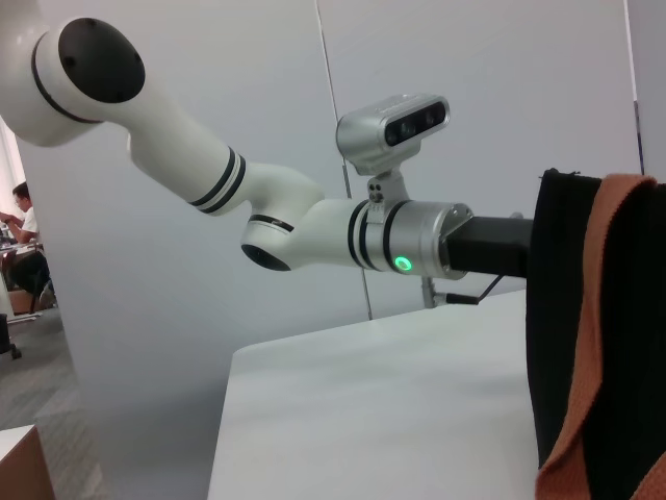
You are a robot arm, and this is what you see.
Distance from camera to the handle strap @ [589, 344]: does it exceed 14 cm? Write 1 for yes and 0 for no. 1
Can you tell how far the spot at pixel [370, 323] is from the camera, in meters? 0.834 m.
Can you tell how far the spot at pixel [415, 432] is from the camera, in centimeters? 51.8 cm.
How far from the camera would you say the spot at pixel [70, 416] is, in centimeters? 224.6 cm.
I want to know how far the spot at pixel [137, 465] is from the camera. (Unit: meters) 0.863 m.
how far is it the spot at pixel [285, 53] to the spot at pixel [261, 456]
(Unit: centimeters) 50.0 cm.
